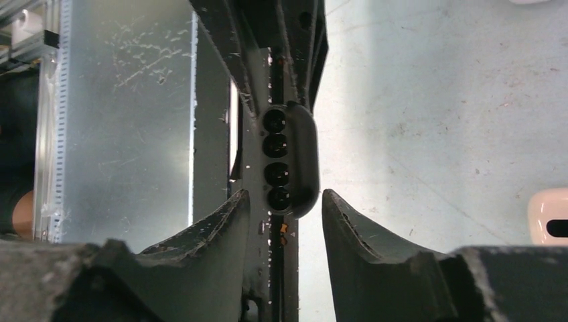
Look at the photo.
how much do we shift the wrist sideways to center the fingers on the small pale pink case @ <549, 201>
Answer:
Right: 18.8 cm
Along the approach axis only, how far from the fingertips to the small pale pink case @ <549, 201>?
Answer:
2.5 cm
